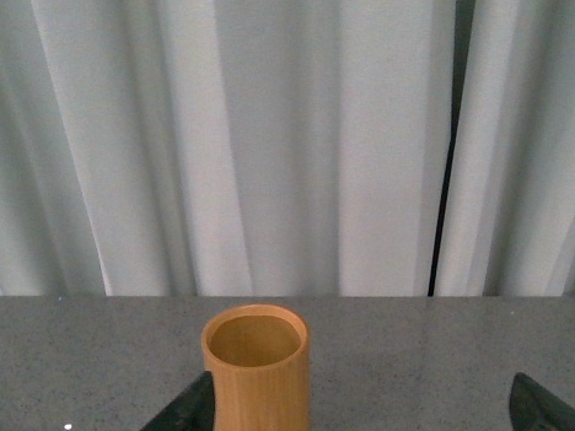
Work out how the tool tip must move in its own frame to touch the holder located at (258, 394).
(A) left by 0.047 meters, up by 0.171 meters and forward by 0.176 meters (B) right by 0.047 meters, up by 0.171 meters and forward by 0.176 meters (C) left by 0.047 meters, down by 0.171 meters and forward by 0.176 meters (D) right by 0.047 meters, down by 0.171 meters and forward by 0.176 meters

(C) left by 0.047 meters, down by 0.171 meters and forward by 0.176 meters

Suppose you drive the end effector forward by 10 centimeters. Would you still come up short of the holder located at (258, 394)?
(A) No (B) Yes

(B) Yes

